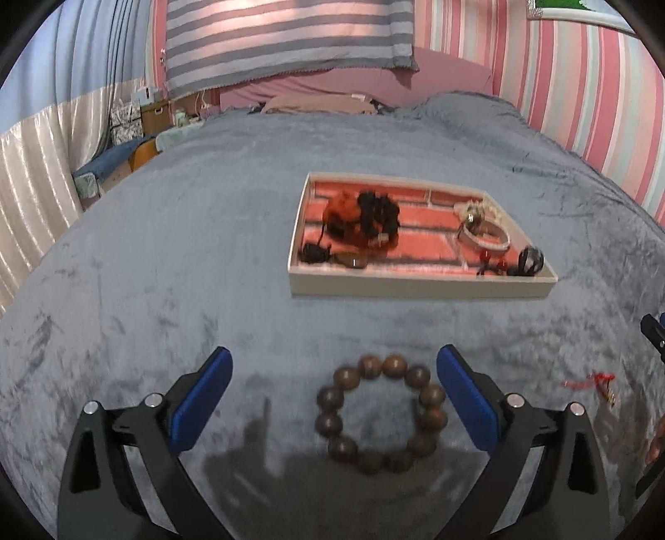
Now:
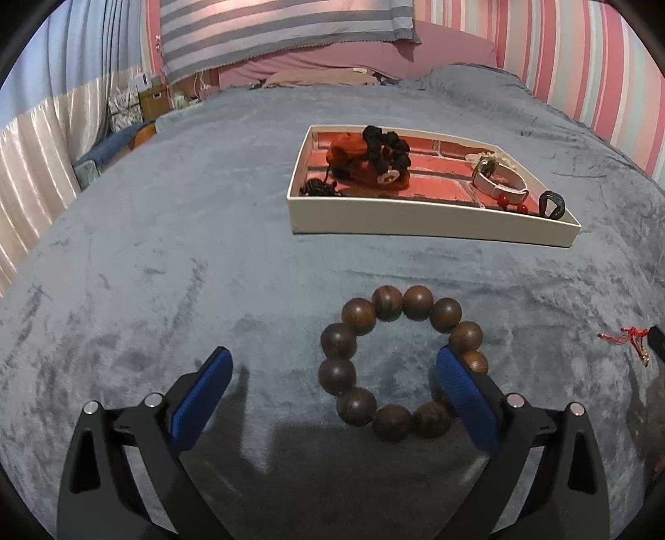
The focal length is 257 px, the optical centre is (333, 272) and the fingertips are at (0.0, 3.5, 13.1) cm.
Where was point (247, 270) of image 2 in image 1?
[253, 330]
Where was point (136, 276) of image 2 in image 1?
[150, 324]
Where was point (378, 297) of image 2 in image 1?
[362, 365]
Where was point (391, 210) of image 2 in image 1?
[378, 283]
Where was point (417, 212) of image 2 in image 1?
[401, 283]
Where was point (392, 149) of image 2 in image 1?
[383, 210]
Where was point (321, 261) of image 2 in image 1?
[316, 326]
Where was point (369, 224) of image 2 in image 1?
[359, 292]
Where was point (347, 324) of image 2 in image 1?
[337, 386]
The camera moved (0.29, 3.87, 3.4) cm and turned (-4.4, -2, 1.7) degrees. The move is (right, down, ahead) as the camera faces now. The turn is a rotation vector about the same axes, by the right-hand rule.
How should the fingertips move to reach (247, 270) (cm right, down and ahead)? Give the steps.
Match in image 1: (253, 330)
Lens distortion: too large to triangulate
Depth ≈ 18.7 cm
Right of the camera ≈ -6.5 cm
Down from the camera ≈ -0.1 cm
Offset = (right, down, depth) - fingertips = (-6.5, -0.1, 18.7) - (0.0, 3.5, 13.1) = (-6.5, -3.6, 5.6) cm
Between the fingers? no
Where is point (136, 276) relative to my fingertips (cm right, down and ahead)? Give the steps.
Match in image 1: (150, 324)
Lens distortion: too large to triangulate
Depth ≈ 18.2 cm
Right of the camera ≈ -17.9 cm
Down from the camera ≈ 0.3 cm
Offset = (right, down, depth) - fingertips = (-17.9, 0.3, 18.2) - (0.0, 3.5, 13.1) = (-17.9, -3.2, 5.1) cm
Between the fingers? no
